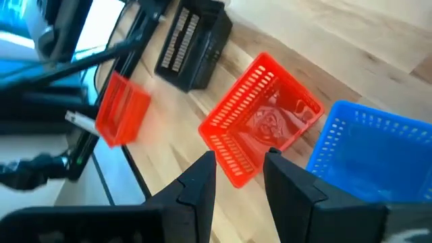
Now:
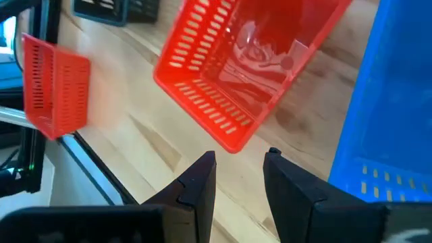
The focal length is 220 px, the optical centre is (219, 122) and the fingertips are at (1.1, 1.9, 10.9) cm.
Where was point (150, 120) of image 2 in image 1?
[185, 152]
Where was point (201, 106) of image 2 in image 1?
[223, 154]
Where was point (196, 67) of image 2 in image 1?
[225, 127]
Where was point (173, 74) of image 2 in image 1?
[210, 129]
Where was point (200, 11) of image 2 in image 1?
[238, 95]
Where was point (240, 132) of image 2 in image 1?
[244, 176]
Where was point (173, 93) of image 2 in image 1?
[207, 141]
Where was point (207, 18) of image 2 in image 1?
[240, 100]
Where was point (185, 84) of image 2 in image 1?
[216, 136]
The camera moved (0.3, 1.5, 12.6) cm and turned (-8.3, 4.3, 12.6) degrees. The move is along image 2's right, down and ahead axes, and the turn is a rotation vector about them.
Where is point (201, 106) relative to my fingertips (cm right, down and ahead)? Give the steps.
In image 1: (223, 154)
Lens distortion: small
Corrected for the turn = (223, 154) rotated by (8.3, -4.3, -12.6) degrees = (210, 122)
Parallax in y = 122 - 106 = 16 px
Pixels from centre = 122 - 122 = 0 px
Depth = (focal length * move down - pixels from centre * move ahead) / parallax = (220 * 1.5 - 0 * 12.6) / 16 = (330 - 0) / 16 = 330 / 16 = 20.6 cm
Right of the camera = (x - centre x) * depth / focal length = (201 - 219) * 20.6 / 220 = -1.7 cm
Down from the camera = (y - centre y) * depth / focal length = (106 - 122) * 20.6 / 220 = -1.5 cm
From the fingertips = (right, down, depth) - fingertips = (-1.7, -1.5, 20.6) - (1.1, 1.9, 10.9) = (-2.8, -3.4, 9.7) cm
Would the fingertips close on that exact spot? no
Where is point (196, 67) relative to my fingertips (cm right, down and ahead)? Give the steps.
In image 1: (225, 127)
Lens distortion: small
Corrected for the turn = (225, 127) rotated by (8.3, -4.3, -12.6) degrees = (206, 96)
Parallax in y = 96 - 67 = 29 px
Pixels from centre = 96 - 122 = -26 px
Depth = (focal length * move down - pixels from centre * move ahead) / parallax = (220 * 1.5 - (-26) * 12.6) / 29 = (330 - (-327.6)) / 29 = 657.6 / 29 = 22.7 cm
Right of the camera = (x - centre x) * depth / focal length = (196 - 219) * 22.7 / 220 = -2.4 cm
Down from the camera = (y - centre y) * depth / focal length = (67 - 122) * 22.7 / 220 = -5.7 cm
From the fingertips = (right, down, depth) - fingertips = (-2.4, -5.7, 22.7) - (1.1, 1.9, 10.9) = (-3.5, -7.6, 11.8) cm
Would the fingertips close on that exact spot? no
